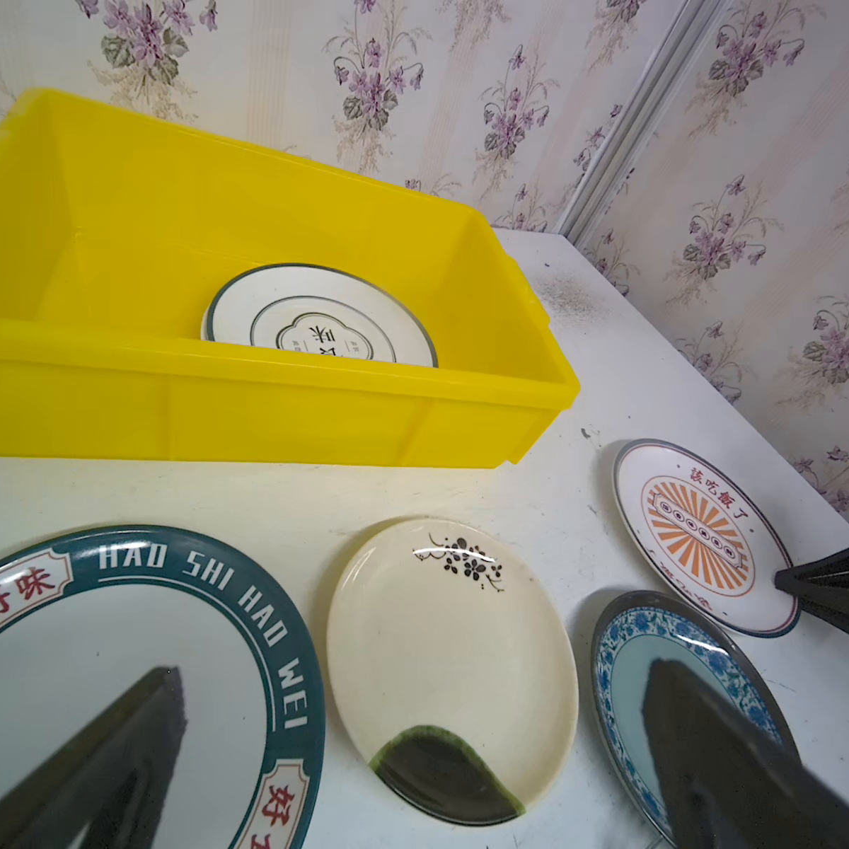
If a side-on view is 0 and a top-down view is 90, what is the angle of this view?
Roughly 43°.
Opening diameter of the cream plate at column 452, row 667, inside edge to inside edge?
Roughly 5.6 in.
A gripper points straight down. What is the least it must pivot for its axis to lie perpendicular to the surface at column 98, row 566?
Roughly 27°.
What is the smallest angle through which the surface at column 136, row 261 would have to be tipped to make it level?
Roughly 3°.
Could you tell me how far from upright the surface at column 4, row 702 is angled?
Roughly 86°.
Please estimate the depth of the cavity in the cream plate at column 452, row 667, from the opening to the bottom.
Roughly 0.6 in.
